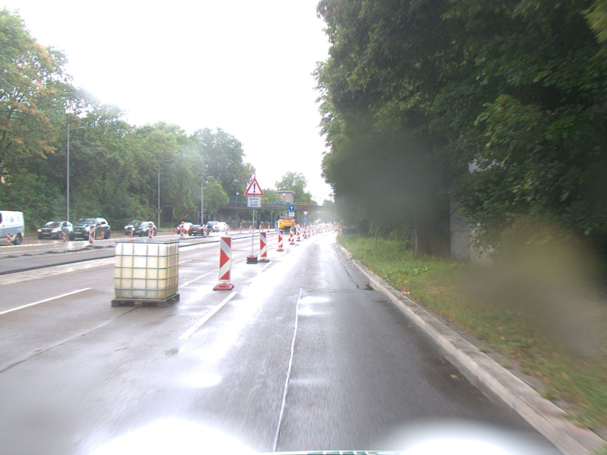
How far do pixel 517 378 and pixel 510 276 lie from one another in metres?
7.21

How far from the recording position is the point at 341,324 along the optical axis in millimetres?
9557

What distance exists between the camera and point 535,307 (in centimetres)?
944

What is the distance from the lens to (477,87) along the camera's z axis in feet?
37.5

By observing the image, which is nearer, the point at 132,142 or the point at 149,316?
the point at 149,316

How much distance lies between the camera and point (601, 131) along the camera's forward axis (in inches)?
385

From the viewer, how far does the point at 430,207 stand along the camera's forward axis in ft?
80.4

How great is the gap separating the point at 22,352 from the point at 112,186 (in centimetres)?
6940

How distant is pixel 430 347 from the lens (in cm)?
800

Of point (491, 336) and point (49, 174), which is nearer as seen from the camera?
point (491, 336)

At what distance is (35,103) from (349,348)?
154 ft

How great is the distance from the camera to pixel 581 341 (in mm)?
6601

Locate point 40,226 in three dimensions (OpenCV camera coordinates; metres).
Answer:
(-22.98, -0.07, 54.37)

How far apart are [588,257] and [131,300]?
855cm

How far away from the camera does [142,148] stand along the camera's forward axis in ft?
264

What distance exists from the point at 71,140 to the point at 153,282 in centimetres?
5495

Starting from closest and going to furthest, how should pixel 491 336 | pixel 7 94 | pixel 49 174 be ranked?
pixel 491 336 → pixel 7 94 → pixel 49 174

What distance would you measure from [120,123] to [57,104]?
11594mm

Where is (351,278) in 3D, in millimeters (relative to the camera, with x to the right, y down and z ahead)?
(1436, 1477, 18391)

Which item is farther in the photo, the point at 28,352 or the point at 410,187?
the point at 410,187

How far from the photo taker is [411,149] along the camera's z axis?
22.9 meters

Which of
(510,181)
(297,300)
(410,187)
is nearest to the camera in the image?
(510,181)

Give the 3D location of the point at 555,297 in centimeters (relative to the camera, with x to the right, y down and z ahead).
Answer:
(431, 114, 1032)
